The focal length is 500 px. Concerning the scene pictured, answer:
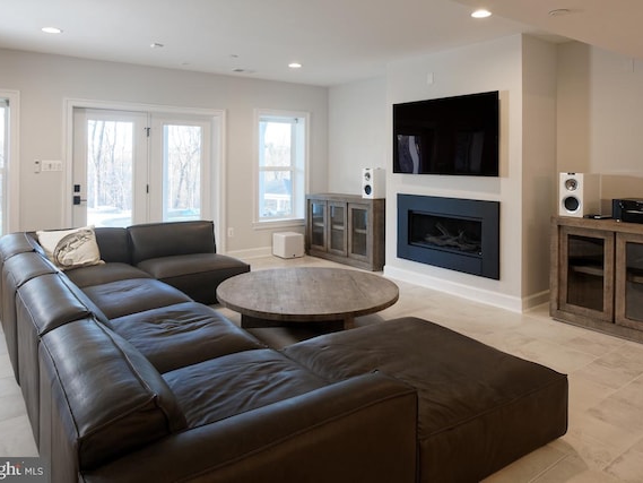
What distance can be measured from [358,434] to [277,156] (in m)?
6.23

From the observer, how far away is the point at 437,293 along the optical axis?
5114mm

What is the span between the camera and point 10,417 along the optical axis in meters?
2.57

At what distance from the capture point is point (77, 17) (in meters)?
4.06

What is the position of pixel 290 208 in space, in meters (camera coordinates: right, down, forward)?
(-0.46, -0.50, 7.58)

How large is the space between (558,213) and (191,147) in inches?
177

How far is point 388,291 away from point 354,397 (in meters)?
2.07

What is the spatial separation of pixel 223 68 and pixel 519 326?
441 centimetres

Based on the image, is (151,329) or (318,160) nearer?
(151,329)

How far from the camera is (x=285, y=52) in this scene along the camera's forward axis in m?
5.15

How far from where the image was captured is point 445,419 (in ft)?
5.91

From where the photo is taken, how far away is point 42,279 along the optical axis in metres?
2.39

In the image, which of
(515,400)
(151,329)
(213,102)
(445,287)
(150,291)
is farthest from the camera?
(213,102)

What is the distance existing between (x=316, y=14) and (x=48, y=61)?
128 inches

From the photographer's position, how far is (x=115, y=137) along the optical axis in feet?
19.7

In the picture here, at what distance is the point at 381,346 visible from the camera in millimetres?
2384

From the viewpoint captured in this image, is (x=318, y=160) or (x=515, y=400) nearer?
(x=515, y=400)

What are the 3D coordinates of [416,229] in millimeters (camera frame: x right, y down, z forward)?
(1052, -137, 5524)

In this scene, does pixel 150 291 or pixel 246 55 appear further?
pixel 246 55

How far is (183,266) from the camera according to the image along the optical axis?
4.39 metres

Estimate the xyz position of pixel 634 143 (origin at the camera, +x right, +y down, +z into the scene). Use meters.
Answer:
(2.63, -0.83, 4.15)

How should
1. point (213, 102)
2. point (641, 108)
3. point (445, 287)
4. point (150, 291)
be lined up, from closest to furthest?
point (150, 291) < point (641, 108) < point (445, 287) < point (213, 102)

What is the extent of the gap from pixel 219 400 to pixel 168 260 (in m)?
2.97
